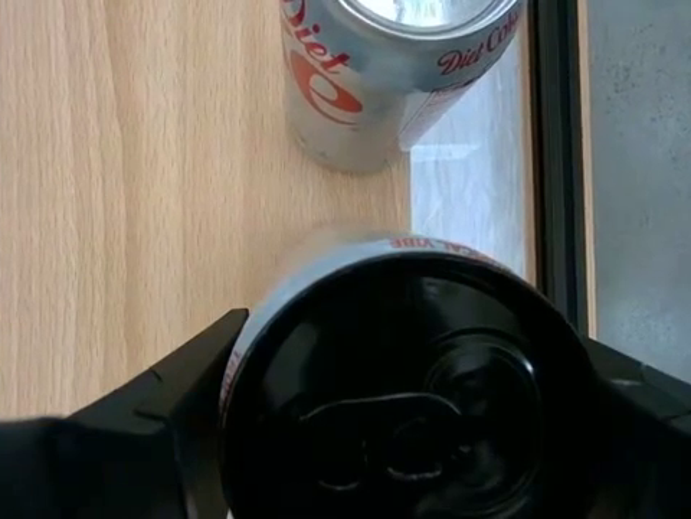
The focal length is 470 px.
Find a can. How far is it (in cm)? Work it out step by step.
Location: (408, 391)
Opposite edges: (225, 375), (592, 373)
Apparent size = sqrt((592 - 225)**2 + (375 - 373)**2) = 367 px
Physical size ~ 5.9 cm
Distance from the camera = focal length * physical size / apparent size = 470 * 5.9 / 367 = 7.6 cm
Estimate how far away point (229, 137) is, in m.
0.228
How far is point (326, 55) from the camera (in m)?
0.120
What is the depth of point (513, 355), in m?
0.073
